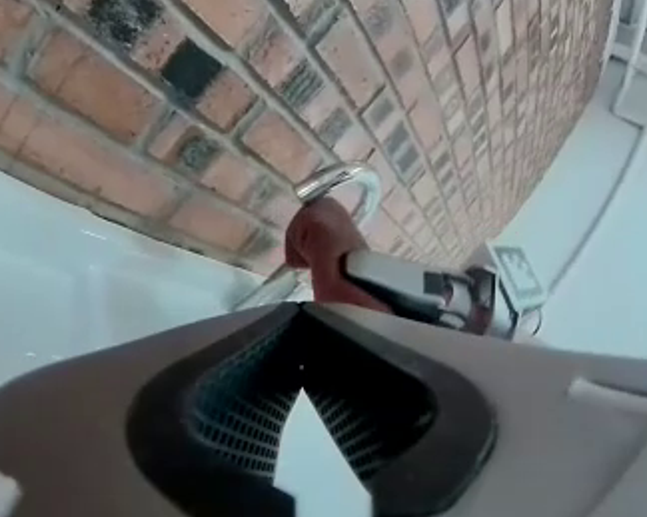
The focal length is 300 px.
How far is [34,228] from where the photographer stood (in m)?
0.194

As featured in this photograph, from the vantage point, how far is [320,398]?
0.117m

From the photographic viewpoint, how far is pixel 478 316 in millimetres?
230

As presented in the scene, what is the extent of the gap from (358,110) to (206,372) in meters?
0.344

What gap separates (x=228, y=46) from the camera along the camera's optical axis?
7.81 inches

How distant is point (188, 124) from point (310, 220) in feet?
0.459

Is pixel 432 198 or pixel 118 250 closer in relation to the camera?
pixel 118 250

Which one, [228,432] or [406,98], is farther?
[406,98]

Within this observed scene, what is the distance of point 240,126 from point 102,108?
0.128m

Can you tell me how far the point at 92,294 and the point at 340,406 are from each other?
25.4cm

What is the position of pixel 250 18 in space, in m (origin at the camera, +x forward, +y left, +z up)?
(0.190, 0.059, 0.194)

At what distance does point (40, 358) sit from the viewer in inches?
7.61

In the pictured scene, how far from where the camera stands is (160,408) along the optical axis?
0.061 meters

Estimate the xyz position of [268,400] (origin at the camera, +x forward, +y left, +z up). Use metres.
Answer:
(0.106, 0.018, -0.050)

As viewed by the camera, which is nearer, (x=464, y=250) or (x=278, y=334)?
(x=278, y=334)

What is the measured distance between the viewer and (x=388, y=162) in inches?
17.83

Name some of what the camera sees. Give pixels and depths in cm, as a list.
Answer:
- dark red cloth (318, 234): 24.1 cm
- curved chrome faucet (368, 188): 31.5 cm

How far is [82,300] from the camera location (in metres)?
0.233
